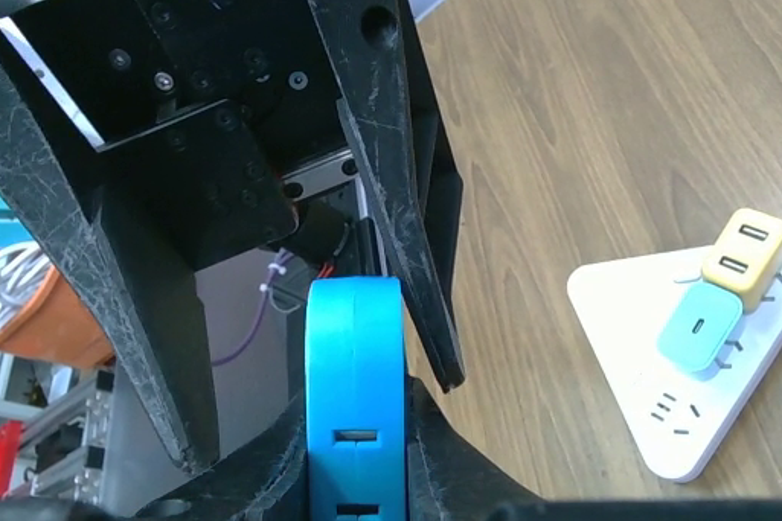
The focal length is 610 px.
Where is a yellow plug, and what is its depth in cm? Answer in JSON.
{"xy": [746, 258], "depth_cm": 28.3}
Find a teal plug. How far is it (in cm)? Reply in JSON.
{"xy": [692, 338], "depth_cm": 29.0}
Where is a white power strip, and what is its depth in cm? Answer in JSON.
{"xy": [679, 415], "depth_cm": 32.4}
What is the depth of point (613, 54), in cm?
47.3
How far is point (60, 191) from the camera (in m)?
0.135
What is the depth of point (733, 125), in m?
0.390
